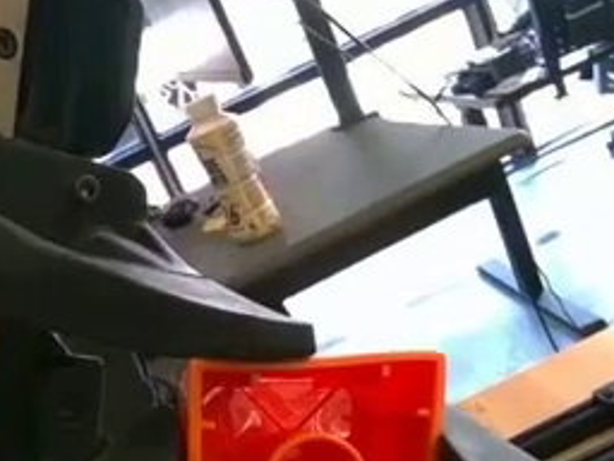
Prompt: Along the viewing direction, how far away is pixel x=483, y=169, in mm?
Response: about 965 millimetres

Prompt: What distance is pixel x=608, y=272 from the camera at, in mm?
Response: about 2905 millimetres

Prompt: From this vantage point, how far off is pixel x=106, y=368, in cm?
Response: about 15.7 centimetres

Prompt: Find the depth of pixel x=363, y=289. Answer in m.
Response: about 3.528 metres

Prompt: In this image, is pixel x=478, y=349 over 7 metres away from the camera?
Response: no

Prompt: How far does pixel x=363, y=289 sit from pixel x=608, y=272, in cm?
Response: about 103.8 centimetres

